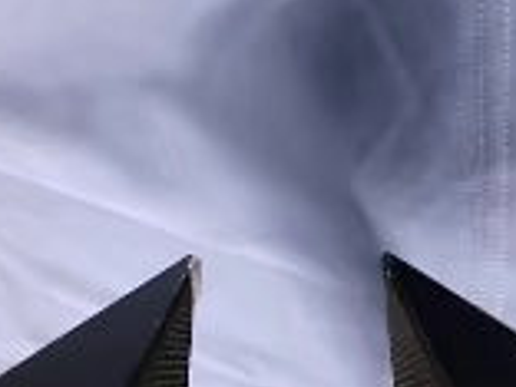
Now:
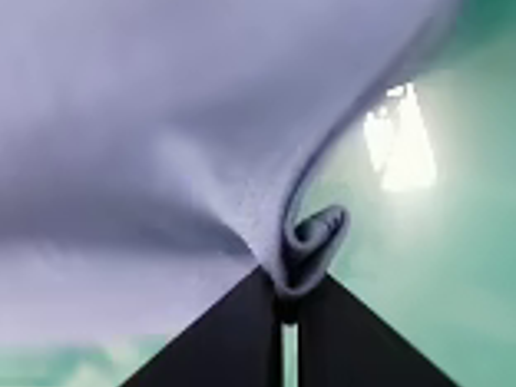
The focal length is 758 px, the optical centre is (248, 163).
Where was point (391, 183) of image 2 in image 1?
out of view
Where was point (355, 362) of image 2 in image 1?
on the gripper
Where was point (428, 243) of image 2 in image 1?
out of view
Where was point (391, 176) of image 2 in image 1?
out of view
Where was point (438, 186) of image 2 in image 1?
out of view
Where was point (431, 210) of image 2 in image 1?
out of view
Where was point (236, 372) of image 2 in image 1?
on the gripper
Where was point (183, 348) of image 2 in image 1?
on the gripper
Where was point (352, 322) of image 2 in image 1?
on the gripper
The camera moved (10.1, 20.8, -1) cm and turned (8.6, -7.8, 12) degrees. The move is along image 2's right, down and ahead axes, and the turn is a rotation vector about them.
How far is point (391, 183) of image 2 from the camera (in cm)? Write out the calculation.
Match in image 1: out of view, so can't triangulate
Depth by eye ≈ 30.3 cm
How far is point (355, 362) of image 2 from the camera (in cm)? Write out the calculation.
Match in image 1: it moves with the camera, so can't triangulate
Depth by eye ≈ 11.8 cm
